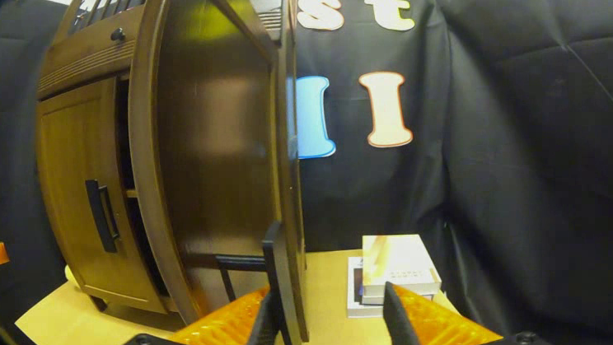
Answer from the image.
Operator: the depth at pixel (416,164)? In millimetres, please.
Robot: 962 mm.
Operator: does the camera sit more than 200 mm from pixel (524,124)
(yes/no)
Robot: Yes.
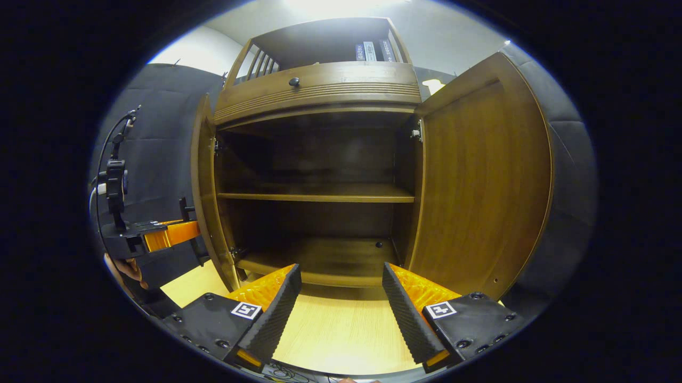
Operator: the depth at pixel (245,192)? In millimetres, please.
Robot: 399 mm.
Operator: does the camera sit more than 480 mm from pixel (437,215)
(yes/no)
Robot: No.
